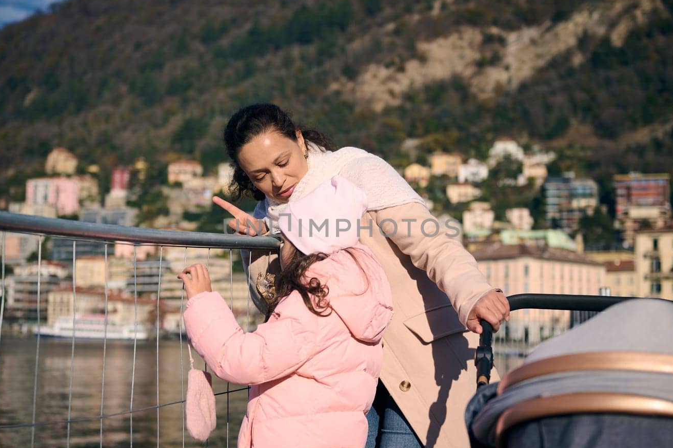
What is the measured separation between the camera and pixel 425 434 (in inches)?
82.9

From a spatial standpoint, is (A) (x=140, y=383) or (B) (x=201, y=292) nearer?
(B) (x=201, y=292)

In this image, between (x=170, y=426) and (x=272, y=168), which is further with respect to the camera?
(x=170, y=426)

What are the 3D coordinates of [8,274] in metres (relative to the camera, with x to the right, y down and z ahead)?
(-0.65, 0.10, 1.87)

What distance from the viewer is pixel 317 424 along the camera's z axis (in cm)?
177

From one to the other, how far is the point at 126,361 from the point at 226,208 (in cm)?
6869

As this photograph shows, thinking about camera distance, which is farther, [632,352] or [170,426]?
[170,426]

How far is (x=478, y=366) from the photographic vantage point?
172 centimetres

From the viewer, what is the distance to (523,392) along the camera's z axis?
4.15ft

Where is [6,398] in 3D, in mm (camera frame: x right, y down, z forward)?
(-14839, 7853, 42067)

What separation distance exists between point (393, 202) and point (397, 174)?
74 millimetres

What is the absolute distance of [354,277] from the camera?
1.82 m

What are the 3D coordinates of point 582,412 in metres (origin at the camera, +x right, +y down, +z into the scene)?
(0.32, 0.24, 1.20)

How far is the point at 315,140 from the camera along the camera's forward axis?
7.57ft

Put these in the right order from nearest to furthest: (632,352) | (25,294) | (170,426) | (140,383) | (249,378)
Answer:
1. (632,352)
2. (249,378)
3. (25,294)
4. (170,426)
5. (140,383)

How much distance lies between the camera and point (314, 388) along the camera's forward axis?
1.79 m

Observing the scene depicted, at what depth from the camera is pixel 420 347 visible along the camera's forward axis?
2.10 meters

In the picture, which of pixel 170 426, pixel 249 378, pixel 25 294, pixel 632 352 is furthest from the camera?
pixel 170 426

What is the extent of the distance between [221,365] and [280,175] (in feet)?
1.93

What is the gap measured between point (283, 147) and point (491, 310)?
0.62 metres

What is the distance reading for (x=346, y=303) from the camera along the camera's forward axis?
5.86 ft

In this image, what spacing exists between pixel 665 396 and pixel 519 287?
79.1m

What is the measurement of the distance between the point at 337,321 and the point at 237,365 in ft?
0.70
